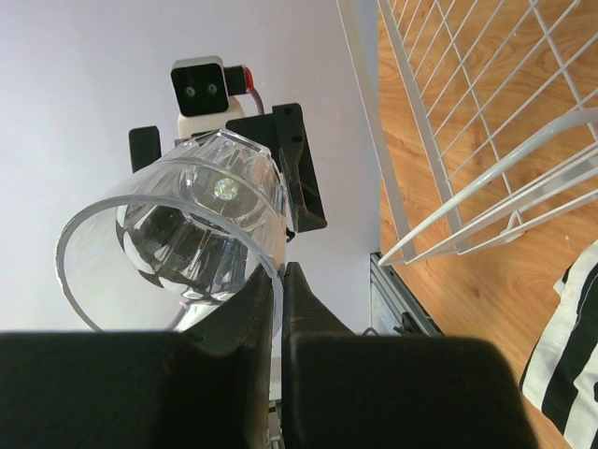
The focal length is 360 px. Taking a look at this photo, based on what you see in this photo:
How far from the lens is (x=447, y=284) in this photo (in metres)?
0.51

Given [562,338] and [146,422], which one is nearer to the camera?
[146,422]

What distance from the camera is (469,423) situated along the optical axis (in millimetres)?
29

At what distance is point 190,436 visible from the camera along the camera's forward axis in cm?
4.1

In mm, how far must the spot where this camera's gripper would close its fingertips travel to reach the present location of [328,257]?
723

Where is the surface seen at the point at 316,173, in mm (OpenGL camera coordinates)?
(43, 103, -778)

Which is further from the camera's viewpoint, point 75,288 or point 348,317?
point 348,317

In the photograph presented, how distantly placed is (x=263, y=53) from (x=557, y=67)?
0.51 metres

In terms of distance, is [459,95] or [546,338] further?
[459,95]

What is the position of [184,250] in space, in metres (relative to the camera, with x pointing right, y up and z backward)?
(-0.055, -0.014, -0.180)

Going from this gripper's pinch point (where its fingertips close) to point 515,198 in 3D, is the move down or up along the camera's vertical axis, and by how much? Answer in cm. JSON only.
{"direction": "up", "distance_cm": 3.2}

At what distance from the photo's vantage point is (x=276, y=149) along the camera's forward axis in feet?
0.91

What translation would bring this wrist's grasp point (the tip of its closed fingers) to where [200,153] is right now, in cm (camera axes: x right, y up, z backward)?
(-3.7, 5.0, -1.4)

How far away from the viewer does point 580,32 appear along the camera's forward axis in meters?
0.26

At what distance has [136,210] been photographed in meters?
0.16

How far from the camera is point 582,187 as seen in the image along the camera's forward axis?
27.4cm

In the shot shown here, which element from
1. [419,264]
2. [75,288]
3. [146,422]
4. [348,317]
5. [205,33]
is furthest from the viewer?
[348,317]

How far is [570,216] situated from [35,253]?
92.3 centimetres

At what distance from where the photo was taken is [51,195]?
0.73 m

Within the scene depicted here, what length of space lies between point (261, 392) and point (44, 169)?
809 millimetres

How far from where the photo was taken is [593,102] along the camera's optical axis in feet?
0.84

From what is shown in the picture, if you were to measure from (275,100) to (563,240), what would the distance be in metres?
0.55

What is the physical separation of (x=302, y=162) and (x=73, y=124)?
2.032ft

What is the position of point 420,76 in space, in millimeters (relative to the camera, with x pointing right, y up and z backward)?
(173, 204, -506)

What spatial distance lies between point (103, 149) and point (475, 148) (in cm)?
65.8

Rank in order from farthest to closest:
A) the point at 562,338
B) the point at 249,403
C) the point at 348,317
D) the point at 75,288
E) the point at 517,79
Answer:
the point at 348,317 > the point at 517,79 > the point at 562,338 > the point at 75,288 > the point at 249,403

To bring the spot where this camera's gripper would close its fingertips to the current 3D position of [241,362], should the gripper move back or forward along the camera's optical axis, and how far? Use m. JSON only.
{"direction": "back", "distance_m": 0.095}
